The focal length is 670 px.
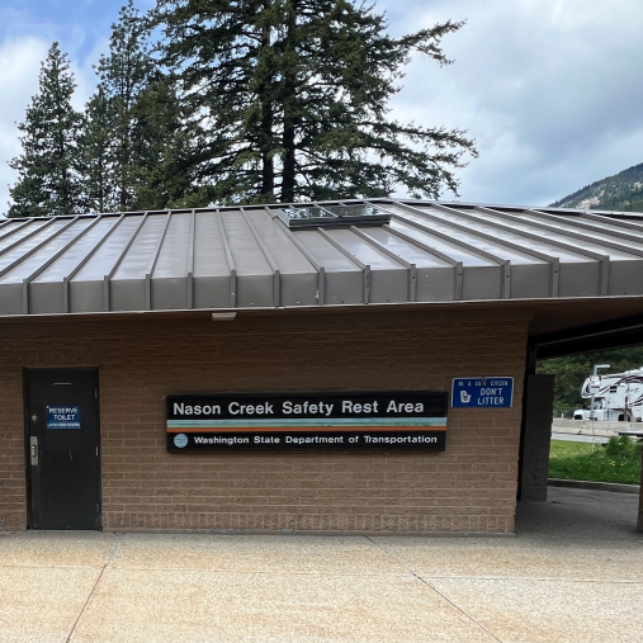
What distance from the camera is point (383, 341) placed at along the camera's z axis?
8.17 meters

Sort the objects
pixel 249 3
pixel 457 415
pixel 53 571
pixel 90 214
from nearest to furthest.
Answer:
pixel 53 571 < pixel 457 415 < pixel 90 214 < pixel 249 3

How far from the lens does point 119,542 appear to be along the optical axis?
7892 mm

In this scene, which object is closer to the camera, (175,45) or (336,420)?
(336,420)

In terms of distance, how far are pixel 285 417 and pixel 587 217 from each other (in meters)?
4.98

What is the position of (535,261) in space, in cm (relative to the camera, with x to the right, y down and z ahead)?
(215, -60, 661)

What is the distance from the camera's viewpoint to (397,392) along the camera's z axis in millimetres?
8158

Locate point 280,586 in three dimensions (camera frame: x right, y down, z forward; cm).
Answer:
(-36, 239, 613)

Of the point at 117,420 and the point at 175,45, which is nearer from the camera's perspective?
the point at 117,420

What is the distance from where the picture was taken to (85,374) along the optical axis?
848 cm

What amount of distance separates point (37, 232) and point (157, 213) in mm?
2013

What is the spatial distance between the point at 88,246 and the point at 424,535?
18.4 feet

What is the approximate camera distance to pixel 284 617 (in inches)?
210

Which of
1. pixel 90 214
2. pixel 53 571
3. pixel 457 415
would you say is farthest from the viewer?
pixel 90 214

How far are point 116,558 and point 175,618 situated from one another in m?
2.11

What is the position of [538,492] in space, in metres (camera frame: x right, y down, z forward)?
(3.96, 3.12, 12.11)

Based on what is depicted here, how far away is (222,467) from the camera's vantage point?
835 centimetres

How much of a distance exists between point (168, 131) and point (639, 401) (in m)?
30.7

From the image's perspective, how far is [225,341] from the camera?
8.28 m

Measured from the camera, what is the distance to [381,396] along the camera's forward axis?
8.15 m

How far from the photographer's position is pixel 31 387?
8560mm

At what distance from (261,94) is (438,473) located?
1998 cm

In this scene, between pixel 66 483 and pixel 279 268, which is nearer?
pixel 279 268
